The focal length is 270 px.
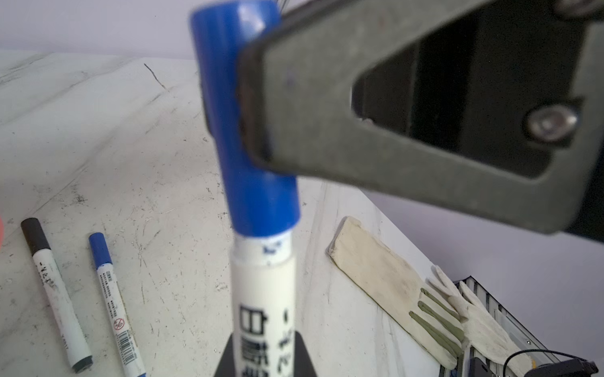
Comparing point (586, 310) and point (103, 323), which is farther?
point (586, 310)

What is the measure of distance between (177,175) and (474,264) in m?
0.633

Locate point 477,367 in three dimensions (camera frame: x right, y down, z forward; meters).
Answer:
(0.264, 0.258, 0.450)

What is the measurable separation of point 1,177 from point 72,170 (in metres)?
0.060

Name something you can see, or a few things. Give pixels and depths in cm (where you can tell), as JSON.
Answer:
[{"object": "blue-capped pen", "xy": [117, 311], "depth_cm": 21.5}, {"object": "short blue plastic cap", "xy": [259, 198]}, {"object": "black-capped pen", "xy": [55, 291], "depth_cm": 19.7}, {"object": "slim white marker pen", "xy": [263, 291]}]

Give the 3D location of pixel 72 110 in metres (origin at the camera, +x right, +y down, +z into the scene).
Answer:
(-0.308, -0.098, 0.328)

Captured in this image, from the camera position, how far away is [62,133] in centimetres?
30.0

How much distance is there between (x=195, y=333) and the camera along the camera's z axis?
0.254 m

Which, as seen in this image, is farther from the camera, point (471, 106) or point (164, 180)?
point (164, 180)

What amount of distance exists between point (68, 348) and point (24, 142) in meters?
0.227

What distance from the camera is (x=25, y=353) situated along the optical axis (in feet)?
0.575

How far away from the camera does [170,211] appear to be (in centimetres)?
32.1

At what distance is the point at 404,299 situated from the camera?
459mm

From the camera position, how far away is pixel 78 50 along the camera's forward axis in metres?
0.400

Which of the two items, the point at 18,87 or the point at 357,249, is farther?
the point at 357,249

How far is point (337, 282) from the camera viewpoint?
1.347 ft

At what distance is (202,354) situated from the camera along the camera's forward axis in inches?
9.69

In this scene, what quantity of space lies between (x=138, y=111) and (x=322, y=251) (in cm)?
35.5
